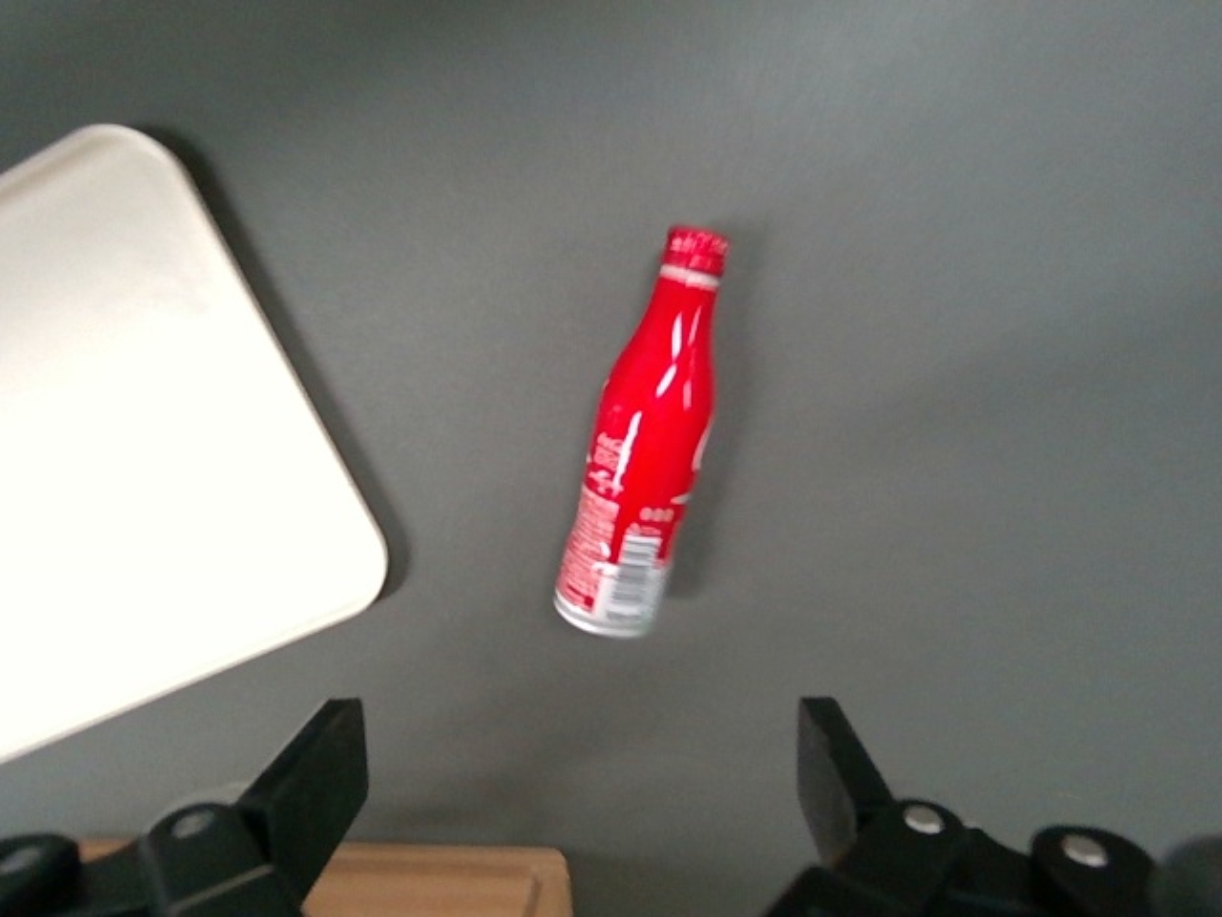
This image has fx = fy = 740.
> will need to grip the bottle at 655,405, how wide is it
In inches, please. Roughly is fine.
2in.
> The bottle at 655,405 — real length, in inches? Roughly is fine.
7in.
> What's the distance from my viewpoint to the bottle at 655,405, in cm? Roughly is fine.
30cm.
